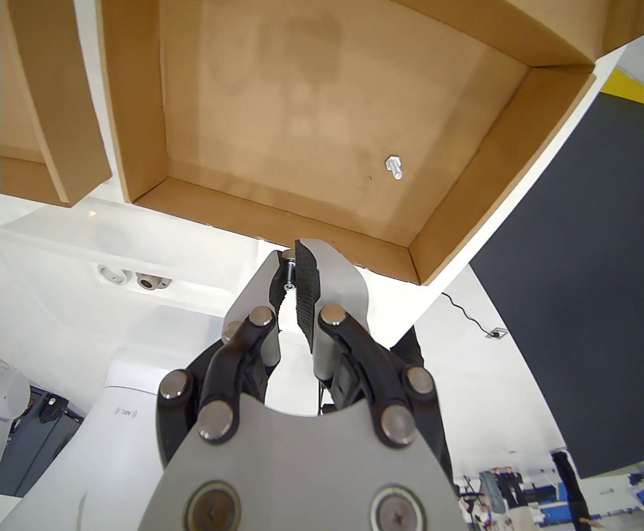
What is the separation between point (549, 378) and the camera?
65.1 centimetres

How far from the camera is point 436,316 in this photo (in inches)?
60.36

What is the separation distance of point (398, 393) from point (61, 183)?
1.080 feet

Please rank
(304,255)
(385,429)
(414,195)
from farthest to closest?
(414,195), (304,255), (385,429)

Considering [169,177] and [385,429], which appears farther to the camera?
[169,177]

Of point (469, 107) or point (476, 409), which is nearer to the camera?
point (469, 107)

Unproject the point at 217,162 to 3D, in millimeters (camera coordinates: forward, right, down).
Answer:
(260, -98, -105)

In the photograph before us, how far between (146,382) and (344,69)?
0.567 metres

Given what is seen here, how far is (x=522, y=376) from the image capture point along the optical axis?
1.935 meters

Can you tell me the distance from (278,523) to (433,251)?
257mm

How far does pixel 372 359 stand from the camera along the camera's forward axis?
0.072 metres

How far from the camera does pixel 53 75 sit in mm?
189

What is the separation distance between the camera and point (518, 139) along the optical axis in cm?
17.7

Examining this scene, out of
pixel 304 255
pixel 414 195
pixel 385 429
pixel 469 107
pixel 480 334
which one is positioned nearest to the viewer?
pixel 385 429

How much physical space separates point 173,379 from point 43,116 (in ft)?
0.902

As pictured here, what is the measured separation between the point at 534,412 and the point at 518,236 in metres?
2.916

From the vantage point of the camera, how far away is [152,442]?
0.404 m

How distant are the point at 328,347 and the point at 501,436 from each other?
460.8 cm

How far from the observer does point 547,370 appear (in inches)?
26.09

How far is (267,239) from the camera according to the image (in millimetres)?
239

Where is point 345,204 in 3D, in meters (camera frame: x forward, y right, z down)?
(0.276, 0.042, -0.063)

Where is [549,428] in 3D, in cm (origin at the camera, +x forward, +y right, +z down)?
(271.1, 309.7, 214.1)

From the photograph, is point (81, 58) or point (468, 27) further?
point (81, 58)
